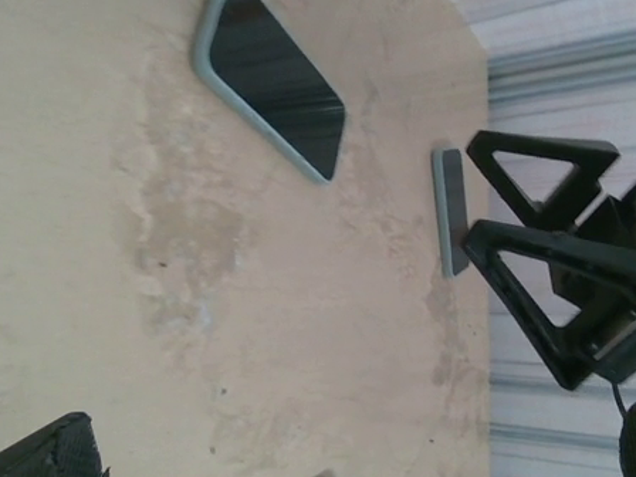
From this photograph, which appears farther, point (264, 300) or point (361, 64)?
point (361, 64)

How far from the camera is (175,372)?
0.293 m

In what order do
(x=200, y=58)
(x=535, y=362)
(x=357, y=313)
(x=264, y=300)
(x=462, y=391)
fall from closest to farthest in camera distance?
(x=200, y=58)
(x=264, y=300)
(x=357, y=313)
(x=462, y=391)
(x=535, y=362)

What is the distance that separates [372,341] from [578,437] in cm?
47.0

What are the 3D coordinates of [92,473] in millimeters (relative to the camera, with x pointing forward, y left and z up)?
(92, 37, -38)

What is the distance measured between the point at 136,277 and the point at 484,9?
622 millimetres

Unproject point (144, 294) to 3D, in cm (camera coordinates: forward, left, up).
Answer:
(28.0, 8.6, -2.8)

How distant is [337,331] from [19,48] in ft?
0.933

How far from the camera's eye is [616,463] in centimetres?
73.3

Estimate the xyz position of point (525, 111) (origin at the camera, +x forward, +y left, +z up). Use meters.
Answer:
(0.855, -0.328, 0.200)

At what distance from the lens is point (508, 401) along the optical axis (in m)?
0.819

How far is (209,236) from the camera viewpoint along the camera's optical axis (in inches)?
12.58

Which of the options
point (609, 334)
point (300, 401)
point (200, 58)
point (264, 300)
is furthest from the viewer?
point (300, 401)

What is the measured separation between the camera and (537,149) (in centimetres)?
27.8

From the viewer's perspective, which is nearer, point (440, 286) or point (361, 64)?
point (361, 64)

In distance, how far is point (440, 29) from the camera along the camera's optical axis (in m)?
0.661

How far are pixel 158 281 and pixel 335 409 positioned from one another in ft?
0.654

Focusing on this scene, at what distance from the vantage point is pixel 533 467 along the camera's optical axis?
0.790m

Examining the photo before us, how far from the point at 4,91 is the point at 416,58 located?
0.453m

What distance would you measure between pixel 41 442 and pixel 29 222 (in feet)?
0.576

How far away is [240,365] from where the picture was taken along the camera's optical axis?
0.337 meters

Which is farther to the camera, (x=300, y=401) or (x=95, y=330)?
(x=300, y=401)

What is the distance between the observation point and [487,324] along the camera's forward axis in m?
0.775
